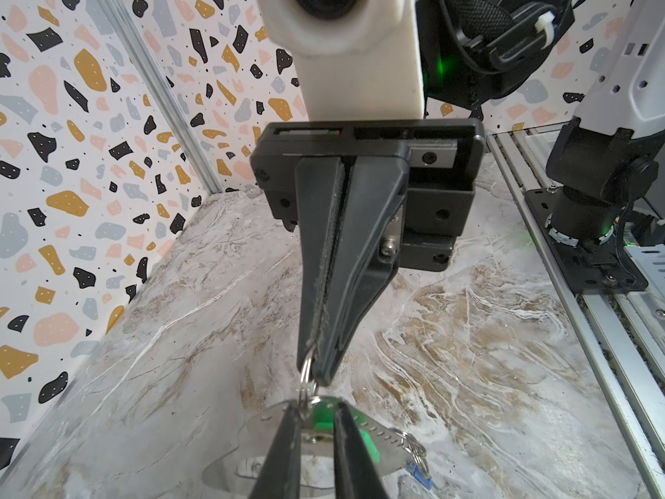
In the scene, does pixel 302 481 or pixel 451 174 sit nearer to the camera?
pixel 451 174

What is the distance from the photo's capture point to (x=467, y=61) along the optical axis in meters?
0.164

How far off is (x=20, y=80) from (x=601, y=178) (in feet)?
2.676

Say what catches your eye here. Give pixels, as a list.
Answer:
- blue key [419,473]
- thin wire ring [306,366]

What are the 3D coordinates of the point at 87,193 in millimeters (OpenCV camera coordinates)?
(-468, -100, 507)

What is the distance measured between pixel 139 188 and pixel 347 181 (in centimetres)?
67.1

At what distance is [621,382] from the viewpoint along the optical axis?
0.293m

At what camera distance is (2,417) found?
0.365 m

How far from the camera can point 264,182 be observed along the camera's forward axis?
13.9 centimetres

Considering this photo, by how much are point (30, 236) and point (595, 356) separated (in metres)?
0.783

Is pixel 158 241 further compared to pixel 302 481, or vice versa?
pixel 158 241

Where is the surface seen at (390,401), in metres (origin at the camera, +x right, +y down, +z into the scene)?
(0.065, 0.161, 0.314)

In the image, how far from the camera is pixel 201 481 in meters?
0.292

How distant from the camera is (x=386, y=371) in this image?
1.111 feet

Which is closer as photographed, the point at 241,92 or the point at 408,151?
the point at 408,151

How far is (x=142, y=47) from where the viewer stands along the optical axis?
0.618 m

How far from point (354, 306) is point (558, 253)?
0.399 meters

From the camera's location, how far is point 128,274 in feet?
1.872
